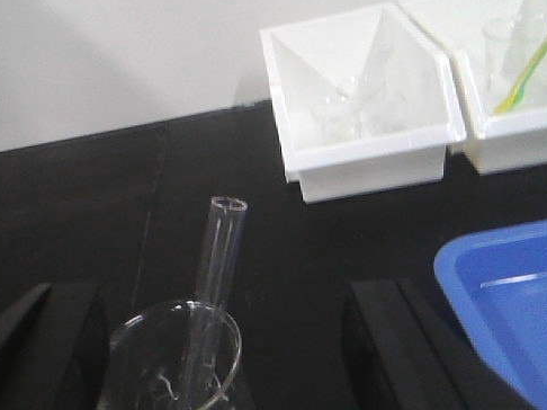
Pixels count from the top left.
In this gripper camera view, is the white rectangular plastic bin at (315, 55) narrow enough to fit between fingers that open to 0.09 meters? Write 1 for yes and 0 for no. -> 0
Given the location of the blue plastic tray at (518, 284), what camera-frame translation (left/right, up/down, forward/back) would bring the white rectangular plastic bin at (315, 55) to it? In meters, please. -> 0.096 meters right, 0.221 meters down, 0.270 meters back
